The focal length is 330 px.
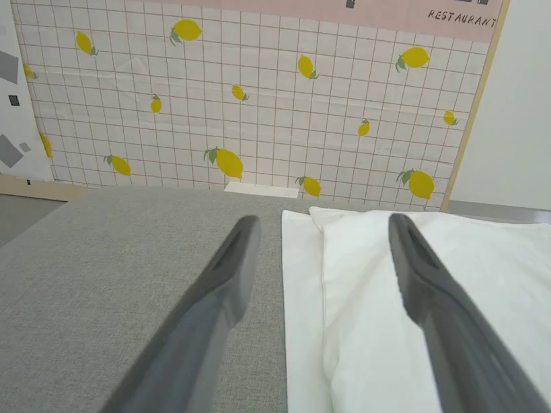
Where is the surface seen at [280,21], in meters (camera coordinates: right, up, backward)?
(0.013, 0.475, -0.837)

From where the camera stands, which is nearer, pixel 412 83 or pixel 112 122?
pixel 412 83

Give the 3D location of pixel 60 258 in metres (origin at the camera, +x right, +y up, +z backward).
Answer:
(-0.221, -0.054, -0.361)

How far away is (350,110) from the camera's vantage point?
91.5 cm

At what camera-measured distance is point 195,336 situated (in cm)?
7.1

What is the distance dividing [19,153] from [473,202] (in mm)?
1589

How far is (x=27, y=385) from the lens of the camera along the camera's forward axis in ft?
0.764

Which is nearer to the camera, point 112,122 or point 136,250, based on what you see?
point 136,250

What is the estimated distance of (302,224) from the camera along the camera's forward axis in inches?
16.65

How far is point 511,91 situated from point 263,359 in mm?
1163

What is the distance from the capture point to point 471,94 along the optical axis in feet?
2.764

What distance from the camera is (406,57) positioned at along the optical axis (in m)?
0.829

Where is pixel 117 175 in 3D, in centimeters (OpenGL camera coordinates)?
(-50.9, 10.1, -112.8)

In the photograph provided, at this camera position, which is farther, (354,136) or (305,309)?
(354,136)

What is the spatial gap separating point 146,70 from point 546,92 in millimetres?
1233

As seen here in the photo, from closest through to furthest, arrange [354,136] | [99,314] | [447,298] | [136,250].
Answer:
[447,298] < [99,314] < [136,250] < [354,136]

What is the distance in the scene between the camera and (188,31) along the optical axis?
88.3cm

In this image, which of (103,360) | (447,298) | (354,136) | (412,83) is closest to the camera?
(447,298)

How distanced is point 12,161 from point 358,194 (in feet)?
3.759

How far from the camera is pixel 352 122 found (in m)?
0.930

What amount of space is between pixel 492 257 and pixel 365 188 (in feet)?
2.224

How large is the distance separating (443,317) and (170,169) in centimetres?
109.4

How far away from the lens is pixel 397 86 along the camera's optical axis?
2.840ft
